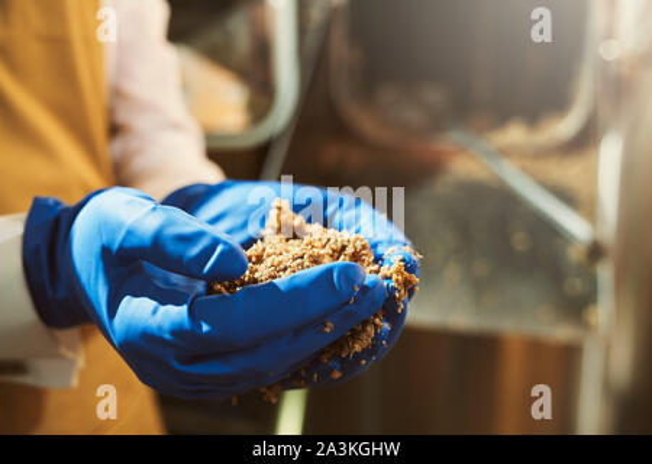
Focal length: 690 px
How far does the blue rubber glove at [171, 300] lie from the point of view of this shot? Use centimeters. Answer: 39.0 cm
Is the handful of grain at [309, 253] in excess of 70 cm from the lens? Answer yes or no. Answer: No
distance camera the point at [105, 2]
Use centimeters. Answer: 57.8 cm
